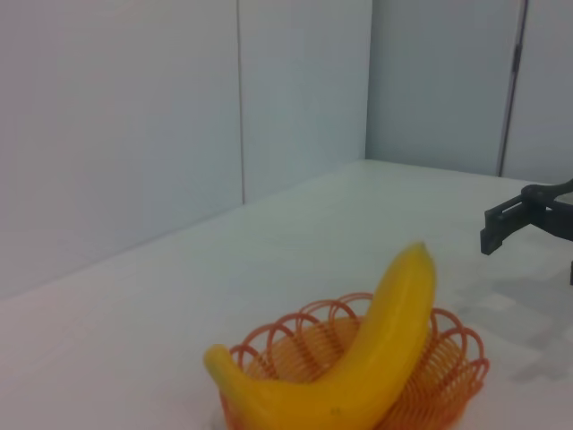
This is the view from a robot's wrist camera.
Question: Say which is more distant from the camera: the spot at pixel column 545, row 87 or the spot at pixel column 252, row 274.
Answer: the spot at pixel column 545, row 87

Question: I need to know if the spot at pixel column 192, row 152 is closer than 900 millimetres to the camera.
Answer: yes

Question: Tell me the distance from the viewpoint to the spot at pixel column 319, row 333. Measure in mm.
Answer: ~360 millimetres

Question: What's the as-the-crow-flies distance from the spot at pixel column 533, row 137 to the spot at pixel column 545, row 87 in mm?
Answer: ~79 millimetres

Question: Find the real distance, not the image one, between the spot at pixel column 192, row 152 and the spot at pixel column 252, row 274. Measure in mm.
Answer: ~197 millimetres

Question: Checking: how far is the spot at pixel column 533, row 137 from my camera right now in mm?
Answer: ~881 millimetres

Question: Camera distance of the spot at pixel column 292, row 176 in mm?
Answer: ~858 millimetres

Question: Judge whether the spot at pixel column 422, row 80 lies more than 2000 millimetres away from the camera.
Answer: no

